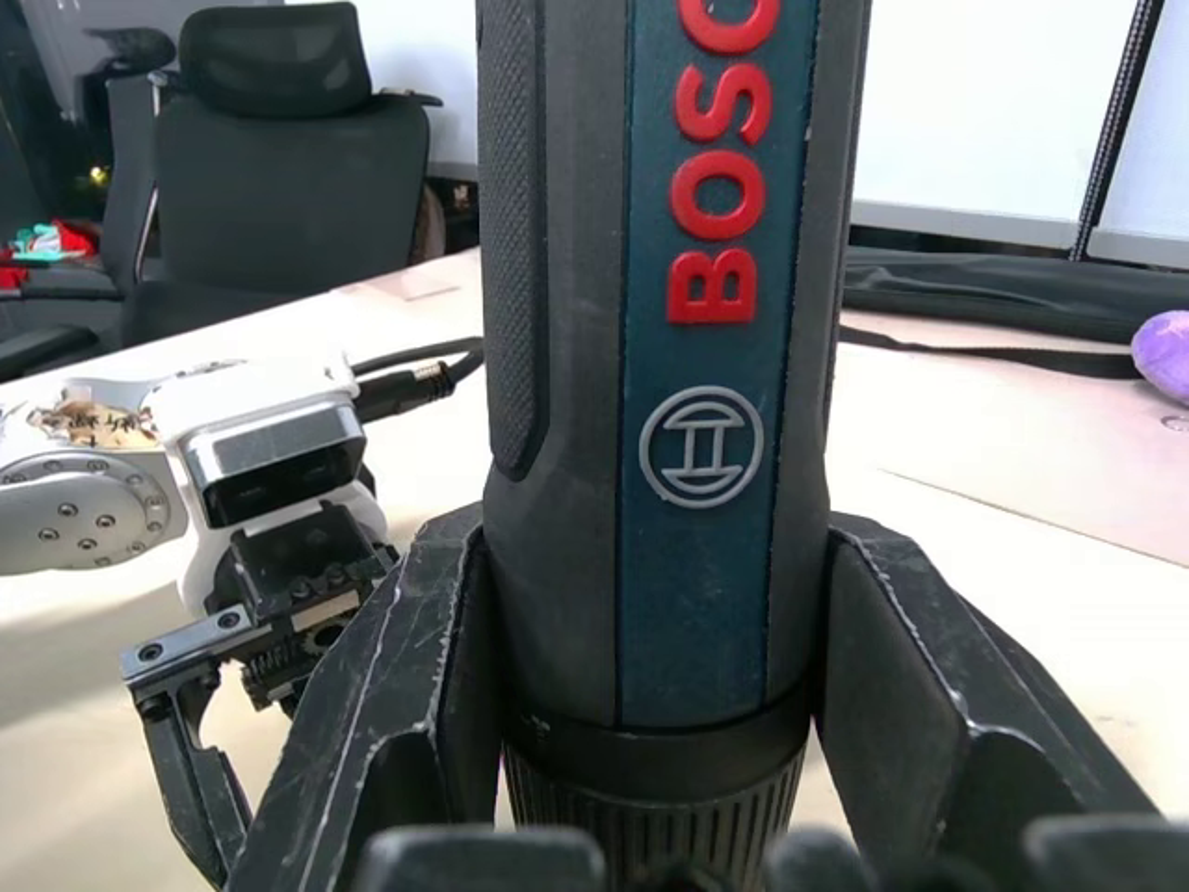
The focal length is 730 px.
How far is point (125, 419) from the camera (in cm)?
24.0
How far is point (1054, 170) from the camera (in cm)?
67.8
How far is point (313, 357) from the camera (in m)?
0.189
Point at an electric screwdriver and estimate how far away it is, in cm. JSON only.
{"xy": [666, 144], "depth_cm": 6.0}
